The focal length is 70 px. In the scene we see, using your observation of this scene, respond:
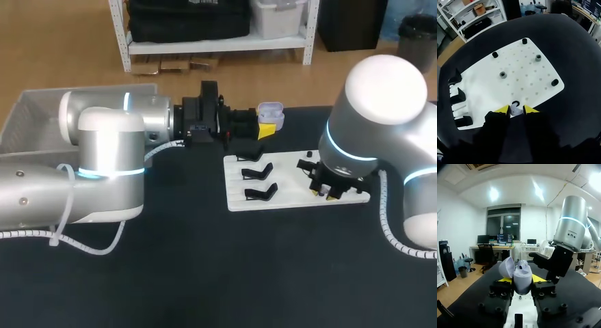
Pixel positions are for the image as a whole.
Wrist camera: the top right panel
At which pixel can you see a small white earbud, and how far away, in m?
[515, 111], 0.095 m

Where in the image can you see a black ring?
(515, 103)

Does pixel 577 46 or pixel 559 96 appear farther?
pixel 577 46

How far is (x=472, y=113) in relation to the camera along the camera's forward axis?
130mm

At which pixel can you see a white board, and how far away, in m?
(527,79), 0.137 m

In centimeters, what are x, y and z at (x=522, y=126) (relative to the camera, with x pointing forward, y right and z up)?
(11.8, 0.7, -8.4)

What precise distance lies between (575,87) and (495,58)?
0.199m

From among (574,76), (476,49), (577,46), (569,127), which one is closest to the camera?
(569,127)

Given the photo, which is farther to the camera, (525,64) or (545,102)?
(525,64)

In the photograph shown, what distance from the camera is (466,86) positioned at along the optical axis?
0.152m

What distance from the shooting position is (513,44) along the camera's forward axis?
0.552ft

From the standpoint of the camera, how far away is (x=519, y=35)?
0.188 metres

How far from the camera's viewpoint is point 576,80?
0.418ft

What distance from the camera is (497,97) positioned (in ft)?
0.441

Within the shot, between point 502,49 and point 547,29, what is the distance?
0.167m

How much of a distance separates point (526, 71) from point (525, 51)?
0.054m

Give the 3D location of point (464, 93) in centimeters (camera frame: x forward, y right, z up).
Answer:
(14.1, -13.5, -2.9)

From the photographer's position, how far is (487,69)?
156 millimetres

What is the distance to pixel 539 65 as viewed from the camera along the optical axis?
143 mm

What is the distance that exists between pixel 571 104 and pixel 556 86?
5.2cm
